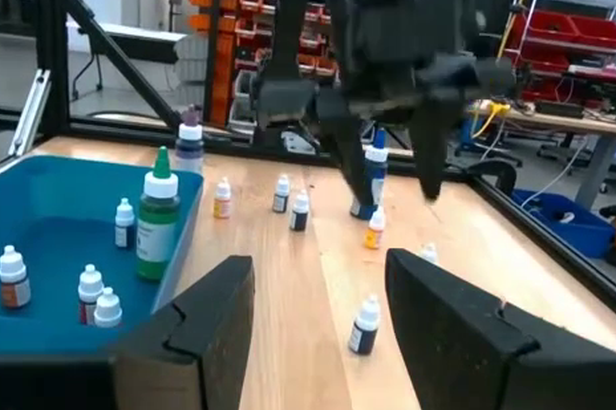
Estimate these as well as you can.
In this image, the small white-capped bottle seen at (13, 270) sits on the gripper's left.
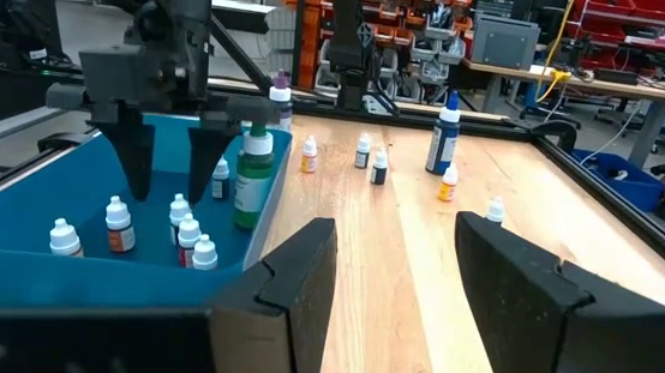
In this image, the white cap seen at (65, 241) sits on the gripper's left.
